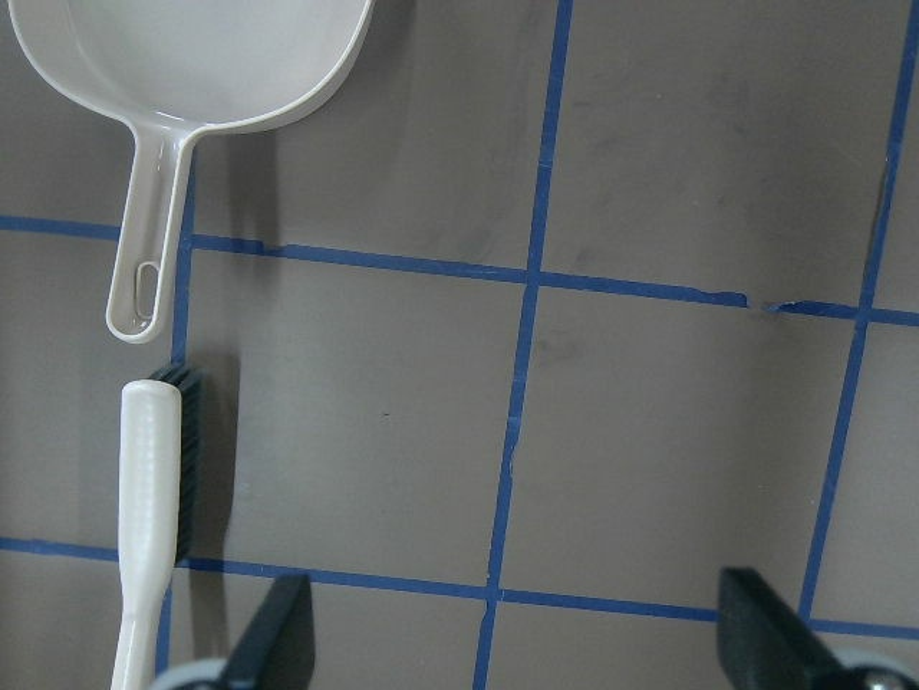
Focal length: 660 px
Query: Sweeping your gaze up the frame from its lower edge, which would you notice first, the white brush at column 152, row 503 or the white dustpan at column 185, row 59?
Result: The white brush.
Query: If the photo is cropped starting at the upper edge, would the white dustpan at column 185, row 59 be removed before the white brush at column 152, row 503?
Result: Yes.
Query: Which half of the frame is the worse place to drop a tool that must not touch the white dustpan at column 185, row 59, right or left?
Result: Left.
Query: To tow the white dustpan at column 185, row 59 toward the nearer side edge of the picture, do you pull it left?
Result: Yes.
